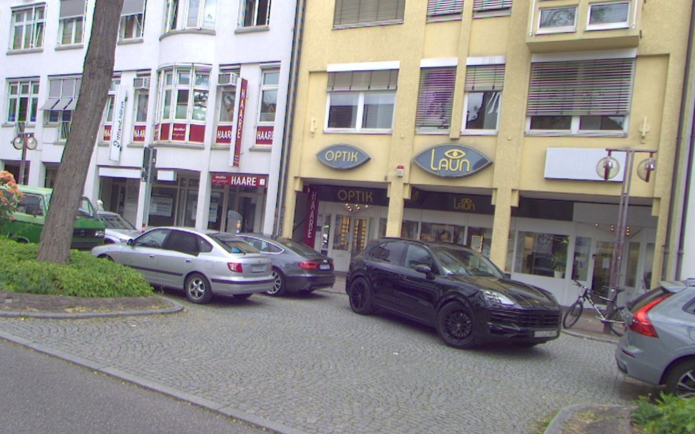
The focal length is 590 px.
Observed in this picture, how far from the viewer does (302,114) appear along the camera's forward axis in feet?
66.4

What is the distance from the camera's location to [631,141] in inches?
627

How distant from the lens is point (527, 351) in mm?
10622

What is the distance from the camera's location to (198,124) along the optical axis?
72.8 feet

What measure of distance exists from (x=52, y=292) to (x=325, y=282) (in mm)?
6819

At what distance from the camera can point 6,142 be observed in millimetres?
27695

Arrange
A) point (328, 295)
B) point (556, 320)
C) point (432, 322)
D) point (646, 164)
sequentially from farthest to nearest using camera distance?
point (328, 295)
point (646, 164)
point (432, 322)
point (556, 320)

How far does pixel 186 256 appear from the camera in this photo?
11.7 meters

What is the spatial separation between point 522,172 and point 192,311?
10.5 m

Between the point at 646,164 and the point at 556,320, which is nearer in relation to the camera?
the point at 556,320

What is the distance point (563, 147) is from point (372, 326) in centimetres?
844

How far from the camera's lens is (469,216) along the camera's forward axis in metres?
20.0

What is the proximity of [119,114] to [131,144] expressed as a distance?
4.10 feet

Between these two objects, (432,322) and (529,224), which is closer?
(432,322)

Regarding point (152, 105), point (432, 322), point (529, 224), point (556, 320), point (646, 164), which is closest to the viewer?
point (556, 320)

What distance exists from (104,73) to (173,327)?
4.09 m

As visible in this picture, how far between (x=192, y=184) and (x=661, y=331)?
72.5 feet

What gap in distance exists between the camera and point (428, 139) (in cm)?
1833

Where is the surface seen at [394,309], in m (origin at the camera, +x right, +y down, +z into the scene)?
(0.90, 1.76, 11.66)

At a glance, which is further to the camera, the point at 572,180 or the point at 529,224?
the point at 529,224

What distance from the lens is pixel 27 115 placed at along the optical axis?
1069 inches

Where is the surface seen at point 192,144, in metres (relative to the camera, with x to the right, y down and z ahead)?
(-5.92, -2.66, 22.14)

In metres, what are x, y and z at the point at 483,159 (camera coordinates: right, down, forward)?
(3.86, -1.57, 17.37)
